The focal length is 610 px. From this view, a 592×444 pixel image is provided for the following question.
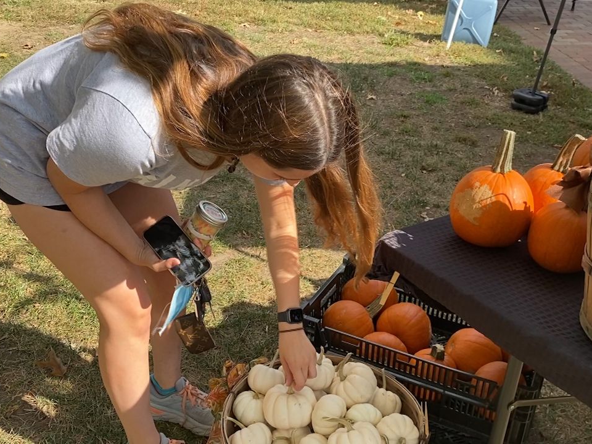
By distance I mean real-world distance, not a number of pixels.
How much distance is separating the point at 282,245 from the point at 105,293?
0.52 metres

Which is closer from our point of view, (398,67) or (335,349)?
(335,349)

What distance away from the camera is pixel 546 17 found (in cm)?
832

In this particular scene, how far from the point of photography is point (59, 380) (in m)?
2.55

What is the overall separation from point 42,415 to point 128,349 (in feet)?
2.80

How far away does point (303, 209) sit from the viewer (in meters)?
3.85

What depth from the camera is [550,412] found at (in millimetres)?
2437

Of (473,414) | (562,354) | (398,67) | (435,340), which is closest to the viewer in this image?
(562,354)

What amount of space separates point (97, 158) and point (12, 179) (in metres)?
0.37

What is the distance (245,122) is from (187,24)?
15.8 inches

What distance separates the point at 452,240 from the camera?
1774 mm

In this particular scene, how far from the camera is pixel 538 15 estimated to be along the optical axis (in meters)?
8.90

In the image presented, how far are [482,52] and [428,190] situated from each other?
11.8 ft

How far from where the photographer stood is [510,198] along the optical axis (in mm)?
1679

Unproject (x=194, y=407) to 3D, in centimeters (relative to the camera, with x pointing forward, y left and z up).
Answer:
(231, 38, -70)

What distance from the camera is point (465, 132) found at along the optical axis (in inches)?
193

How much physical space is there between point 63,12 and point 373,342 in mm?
6927

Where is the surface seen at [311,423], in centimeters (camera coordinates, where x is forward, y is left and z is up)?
(177, -5, -58)

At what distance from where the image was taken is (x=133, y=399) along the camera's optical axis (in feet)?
6.17

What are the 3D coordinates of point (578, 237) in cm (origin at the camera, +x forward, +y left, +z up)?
(151, -71, -4)

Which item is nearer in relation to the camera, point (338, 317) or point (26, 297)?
point (338, 317)

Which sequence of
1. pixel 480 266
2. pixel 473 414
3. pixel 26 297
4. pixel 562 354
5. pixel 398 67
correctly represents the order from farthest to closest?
1. pixel 398 67
2. pixel 26 297
3. pixel 473 414
4. pixel 480 266
5. pixel 562 354

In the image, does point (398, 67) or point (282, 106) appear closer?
point (282, 106)
